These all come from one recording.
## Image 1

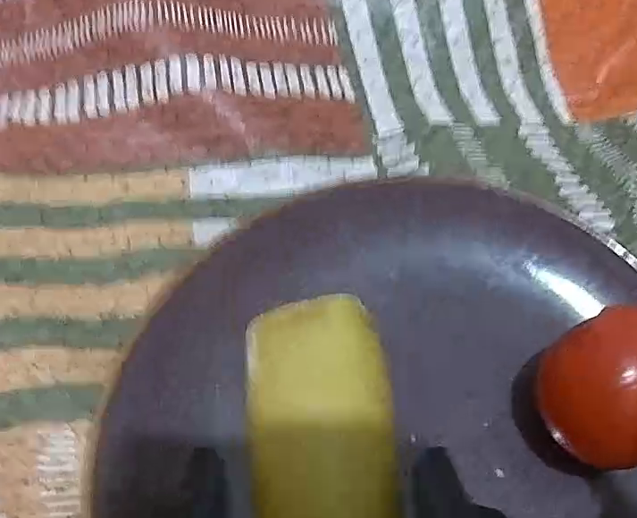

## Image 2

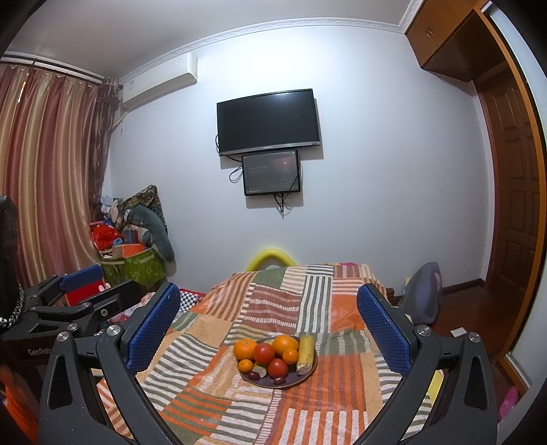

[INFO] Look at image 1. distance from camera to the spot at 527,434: 15 centimeters
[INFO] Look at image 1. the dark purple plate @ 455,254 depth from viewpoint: 17 centimeters
